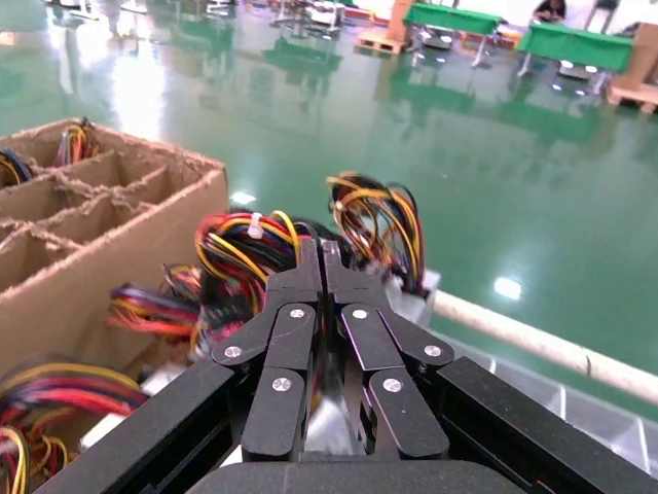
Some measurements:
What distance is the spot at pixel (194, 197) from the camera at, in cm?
Around 48.2 centimetres.
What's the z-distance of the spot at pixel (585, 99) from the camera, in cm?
Around 577.6 centimetres.
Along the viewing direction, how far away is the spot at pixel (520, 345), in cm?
Around 53.2 centimetres.
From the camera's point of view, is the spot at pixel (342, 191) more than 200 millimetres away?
Yep.
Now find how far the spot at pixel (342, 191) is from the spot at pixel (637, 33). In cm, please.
Around 688.7 centimetres.
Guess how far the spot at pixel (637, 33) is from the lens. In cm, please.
Around 570.1 centimetres.
